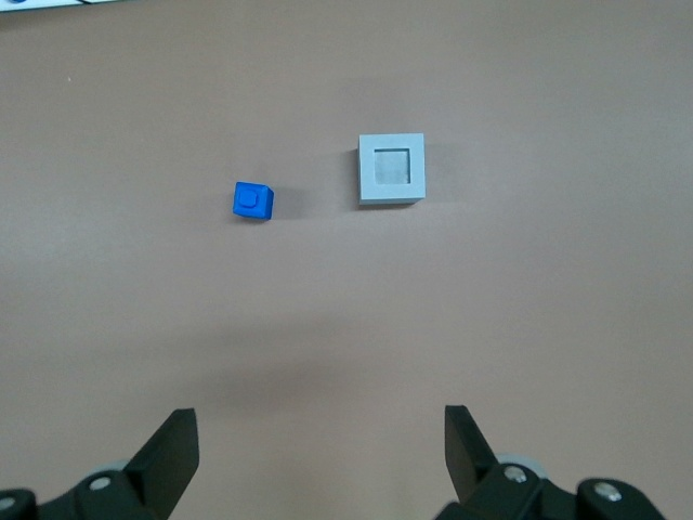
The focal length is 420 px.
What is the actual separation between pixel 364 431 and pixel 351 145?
0.460 metres

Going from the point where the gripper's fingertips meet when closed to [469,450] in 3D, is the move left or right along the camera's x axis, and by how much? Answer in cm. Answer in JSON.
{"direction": "right", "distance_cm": 4.0}

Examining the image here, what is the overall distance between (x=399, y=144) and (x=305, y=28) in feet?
0.840

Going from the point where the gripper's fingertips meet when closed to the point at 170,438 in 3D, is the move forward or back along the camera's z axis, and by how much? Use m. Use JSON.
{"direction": "back", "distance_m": 0.034}

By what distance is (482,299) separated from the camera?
672mm

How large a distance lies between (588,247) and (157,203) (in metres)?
0.696

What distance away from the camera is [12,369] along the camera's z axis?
2.163ft

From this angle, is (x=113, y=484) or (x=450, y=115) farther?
(x=450, y=115)

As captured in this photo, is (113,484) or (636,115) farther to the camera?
(636,115)

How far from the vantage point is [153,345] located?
663mm

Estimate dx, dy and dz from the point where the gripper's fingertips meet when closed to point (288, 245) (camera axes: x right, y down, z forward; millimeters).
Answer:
(-90, -78, 509)

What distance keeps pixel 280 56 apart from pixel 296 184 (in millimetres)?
203

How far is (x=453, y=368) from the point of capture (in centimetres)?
67.4

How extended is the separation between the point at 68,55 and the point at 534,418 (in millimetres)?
943

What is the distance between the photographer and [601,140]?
0.669 metres

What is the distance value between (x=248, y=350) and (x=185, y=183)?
28.3 centimetres

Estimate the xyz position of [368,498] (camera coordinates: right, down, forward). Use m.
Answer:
(0.028, 0.389, 0.677)

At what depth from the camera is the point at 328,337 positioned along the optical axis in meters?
0.669

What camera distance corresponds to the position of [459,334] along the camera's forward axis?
0.673 metres

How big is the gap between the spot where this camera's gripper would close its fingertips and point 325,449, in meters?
0.577

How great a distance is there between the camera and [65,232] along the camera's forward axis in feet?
2.148

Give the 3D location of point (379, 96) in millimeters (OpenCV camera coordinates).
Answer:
(45, -260, 660)

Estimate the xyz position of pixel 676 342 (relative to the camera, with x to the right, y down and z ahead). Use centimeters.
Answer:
(53.5, 13.5, 68.1)

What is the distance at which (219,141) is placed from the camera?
2.154 feet
